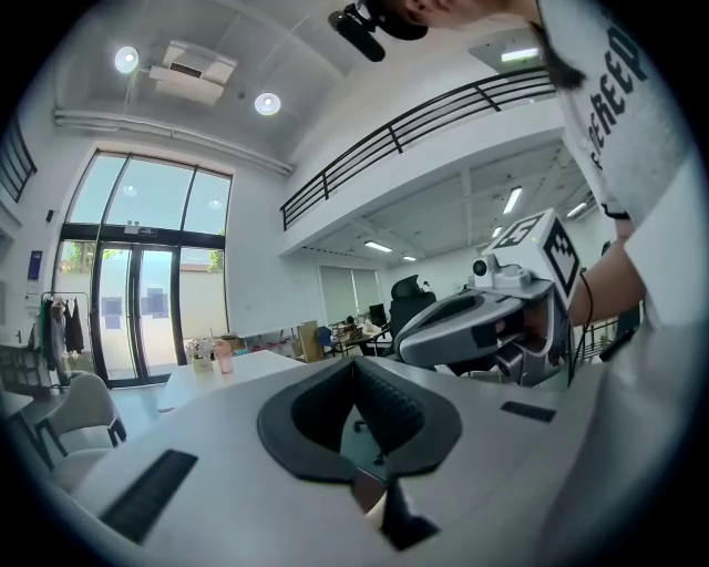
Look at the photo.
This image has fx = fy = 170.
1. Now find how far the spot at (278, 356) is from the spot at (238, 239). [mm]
Close to 3207 mm.
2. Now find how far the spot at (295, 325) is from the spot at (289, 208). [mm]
Close to 2845 mm.
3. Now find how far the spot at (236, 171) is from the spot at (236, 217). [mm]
Close to 1364 mm.
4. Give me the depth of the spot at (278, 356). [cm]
107.5 cm, roughly.
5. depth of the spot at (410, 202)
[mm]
2751 mm from the camera.
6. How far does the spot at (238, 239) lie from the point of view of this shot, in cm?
Maybe 319.7 cm.
